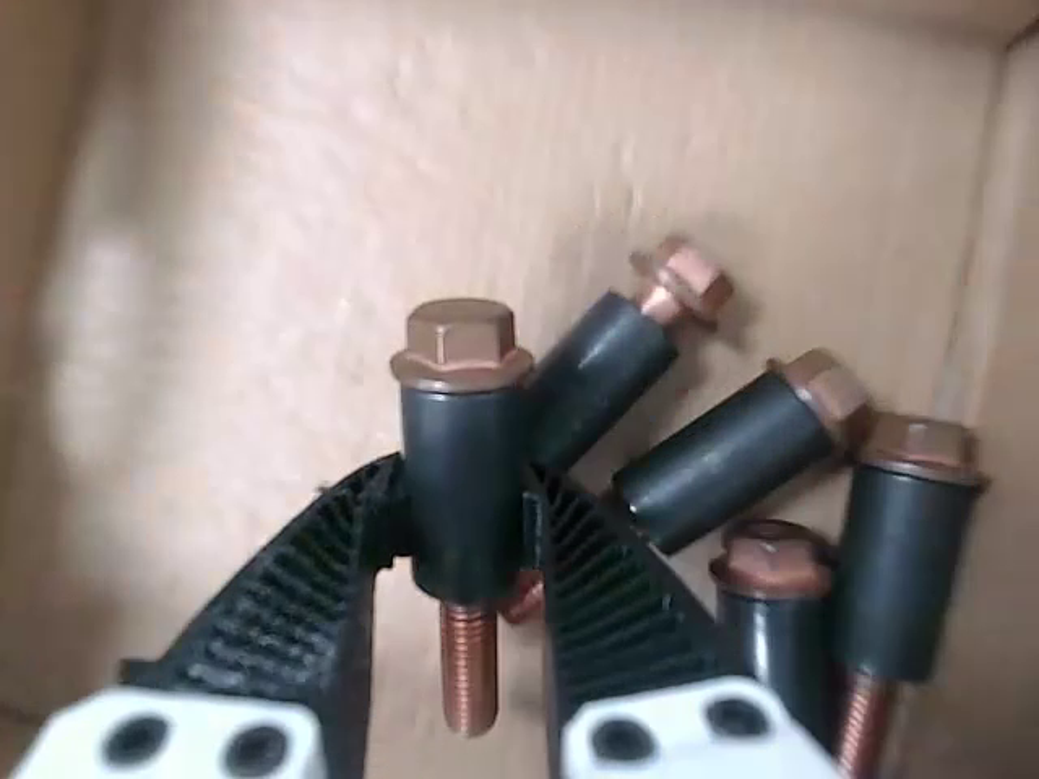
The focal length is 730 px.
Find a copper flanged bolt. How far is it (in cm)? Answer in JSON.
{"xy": [684, 284], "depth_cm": 13.2}
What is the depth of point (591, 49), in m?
0.151
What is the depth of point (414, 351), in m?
0.114
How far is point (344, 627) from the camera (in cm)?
9.3
